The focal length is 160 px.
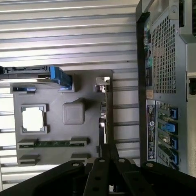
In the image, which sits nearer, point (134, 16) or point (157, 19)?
point (157, 19)

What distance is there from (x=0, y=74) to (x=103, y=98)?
20.7 cm

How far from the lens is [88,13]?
1.144ft

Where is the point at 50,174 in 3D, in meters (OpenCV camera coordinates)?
(-0.026, 0.043, 0.089)

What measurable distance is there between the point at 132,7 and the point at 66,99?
0.802 ft

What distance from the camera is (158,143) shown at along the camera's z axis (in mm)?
339

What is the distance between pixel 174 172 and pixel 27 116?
0.311 meters

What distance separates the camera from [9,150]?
0.359 m

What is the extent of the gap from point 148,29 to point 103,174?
29.7cm

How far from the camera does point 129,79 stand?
35.7 cm

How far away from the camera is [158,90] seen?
27.6 centimetres

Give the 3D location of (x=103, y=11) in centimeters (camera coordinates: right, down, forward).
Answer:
(1.1, -18.8, 34.8)

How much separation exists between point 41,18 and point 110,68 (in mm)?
186

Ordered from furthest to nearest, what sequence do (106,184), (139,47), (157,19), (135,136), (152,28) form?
1. (135,136)
2. (139,47)
3. (152,28)
4. (157,19)
5. (106,184)

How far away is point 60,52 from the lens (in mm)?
354

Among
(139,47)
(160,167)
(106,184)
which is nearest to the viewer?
(106,184)

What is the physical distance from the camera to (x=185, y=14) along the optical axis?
199 mm

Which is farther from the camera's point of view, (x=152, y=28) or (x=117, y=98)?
(x=117, y=98)

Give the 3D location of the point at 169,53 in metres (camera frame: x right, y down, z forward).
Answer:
(0.102, -0.063, 0.229)

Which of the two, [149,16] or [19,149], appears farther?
[19,149]

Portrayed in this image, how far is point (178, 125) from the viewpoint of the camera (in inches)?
8.23

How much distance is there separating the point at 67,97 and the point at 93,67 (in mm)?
88

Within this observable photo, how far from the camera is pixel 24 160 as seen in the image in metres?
0.329
